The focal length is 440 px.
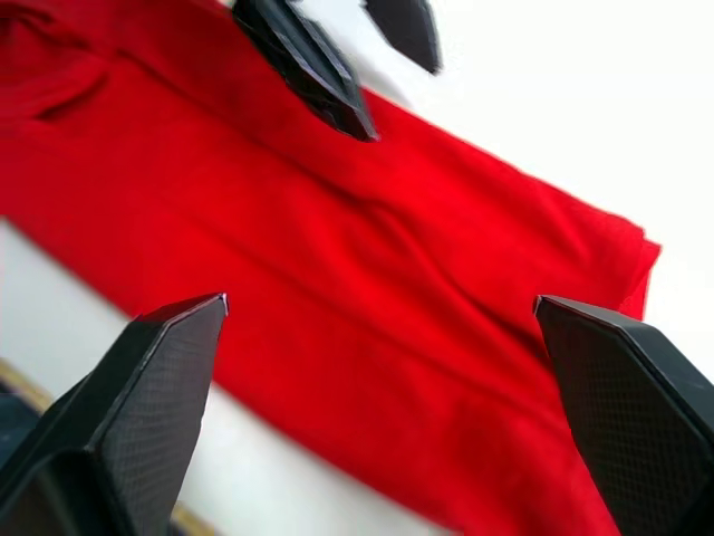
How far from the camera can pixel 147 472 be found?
0.208 feet

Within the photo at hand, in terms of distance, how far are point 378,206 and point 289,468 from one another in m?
0.11

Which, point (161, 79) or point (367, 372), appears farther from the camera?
point (161, 79)

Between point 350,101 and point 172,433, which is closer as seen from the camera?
point 172,433

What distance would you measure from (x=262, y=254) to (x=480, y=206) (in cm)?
10.2

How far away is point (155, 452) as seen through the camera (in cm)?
6.6

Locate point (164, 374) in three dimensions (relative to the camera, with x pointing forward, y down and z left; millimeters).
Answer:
(69, 17, 30)

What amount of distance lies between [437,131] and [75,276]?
18.0cm

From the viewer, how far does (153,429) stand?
6.5cm

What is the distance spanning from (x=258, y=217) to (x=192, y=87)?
90mm

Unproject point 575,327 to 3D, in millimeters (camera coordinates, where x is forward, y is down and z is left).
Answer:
(84, 12, -42)

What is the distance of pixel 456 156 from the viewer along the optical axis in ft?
0.70

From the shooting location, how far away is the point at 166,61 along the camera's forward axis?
0.774 feet

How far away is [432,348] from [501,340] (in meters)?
0.03

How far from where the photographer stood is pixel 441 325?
0.571ft

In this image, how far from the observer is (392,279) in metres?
0.18

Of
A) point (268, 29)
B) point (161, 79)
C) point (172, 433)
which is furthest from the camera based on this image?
point (161, 79)

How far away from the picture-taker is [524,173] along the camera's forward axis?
21.3 centimetres

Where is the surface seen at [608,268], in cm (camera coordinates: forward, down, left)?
(18.9, 0.0, -11.0)

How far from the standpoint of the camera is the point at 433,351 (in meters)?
0.17

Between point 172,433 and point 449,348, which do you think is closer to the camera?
point 172,433

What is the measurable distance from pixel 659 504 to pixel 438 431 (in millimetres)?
98

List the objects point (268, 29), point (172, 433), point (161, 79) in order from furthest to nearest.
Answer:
point (161, 79) → point (268, 29) → point (172, 433)
